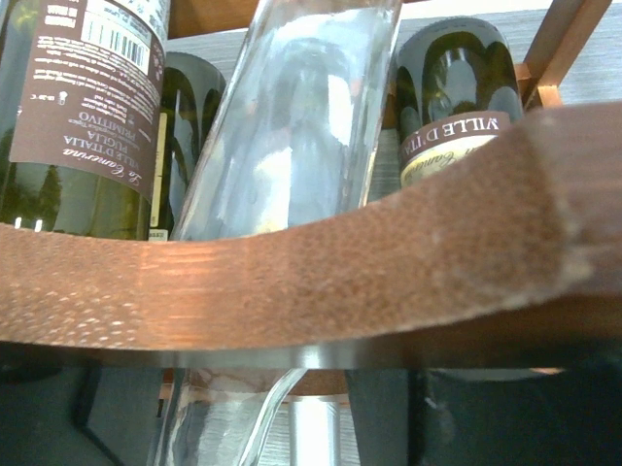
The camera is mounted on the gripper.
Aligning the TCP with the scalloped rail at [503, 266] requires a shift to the right.
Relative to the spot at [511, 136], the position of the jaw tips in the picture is lower.
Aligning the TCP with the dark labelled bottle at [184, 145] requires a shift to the left.
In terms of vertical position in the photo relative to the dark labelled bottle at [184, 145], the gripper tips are further down.
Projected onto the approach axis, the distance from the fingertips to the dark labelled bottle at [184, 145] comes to 13.7 cm.
